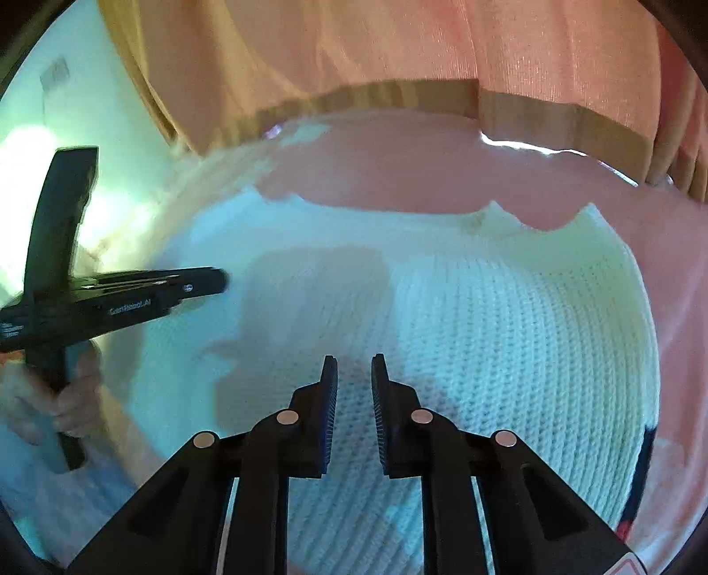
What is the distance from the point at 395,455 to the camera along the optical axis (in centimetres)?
6.6

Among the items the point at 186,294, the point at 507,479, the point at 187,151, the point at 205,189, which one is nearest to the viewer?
the point at 507,479

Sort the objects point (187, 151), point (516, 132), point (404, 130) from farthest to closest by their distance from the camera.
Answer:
point (187, 151), point (404, 130), point (516, 132)

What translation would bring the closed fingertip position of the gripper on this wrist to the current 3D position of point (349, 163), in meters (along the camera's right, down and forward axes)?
(-0.006, -0.212, 0.201)

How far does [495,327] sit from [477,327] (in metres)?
0.010

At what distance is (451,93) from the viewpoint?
0.299 m

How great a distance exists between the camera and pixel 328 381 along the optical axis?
0.097 meters

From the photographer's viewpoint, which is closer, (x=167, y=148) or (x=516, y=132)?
(x=516, y=132)

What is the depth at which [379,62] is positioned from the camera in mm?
290

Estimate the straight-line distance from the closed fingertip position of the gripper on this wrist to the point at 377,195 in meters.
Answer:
0.208

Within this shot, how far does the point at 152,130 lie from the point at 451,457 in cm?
90.2

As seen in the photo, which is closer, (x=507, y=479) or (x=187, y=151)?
(x=507, y=479)

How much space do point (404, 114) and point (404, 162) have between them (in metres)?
0.141

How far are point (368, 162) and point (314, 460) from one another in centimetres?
33.6

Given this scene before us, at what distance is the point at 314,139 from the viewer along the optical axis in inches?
15.93

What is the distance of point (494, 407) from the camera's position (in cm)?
10.7

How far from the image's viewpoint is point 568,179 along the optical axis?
22.2 centimetres

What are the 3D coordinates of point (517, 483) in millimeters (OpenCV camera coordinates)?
(41, 46, 47)

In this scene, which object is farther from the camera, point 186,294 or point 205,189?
point 205,189

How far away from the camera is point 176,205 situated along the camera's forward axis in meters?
0.449

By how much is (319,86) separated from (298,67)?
0.170 ft

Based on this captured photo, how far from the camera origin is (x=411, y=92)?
32.4cm

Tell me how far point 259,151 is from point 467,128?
36.7 centimetres

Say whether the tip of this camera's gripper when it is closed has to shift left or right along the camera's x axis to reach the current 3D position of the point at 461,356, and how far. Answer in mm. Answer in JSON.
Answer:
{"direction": "right", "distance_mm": 53}

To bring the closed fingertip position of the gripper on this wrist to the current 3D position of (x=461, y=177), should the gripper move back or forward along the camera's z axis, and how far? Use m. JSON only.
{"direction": "forward", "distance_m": 0.131}

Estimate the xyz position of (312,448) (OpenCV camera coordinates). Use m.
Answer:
(-0.011, 0.042, 0.066)

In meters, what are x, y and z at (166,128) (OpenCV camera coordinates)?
(-0.510, -0.460, 0.507)
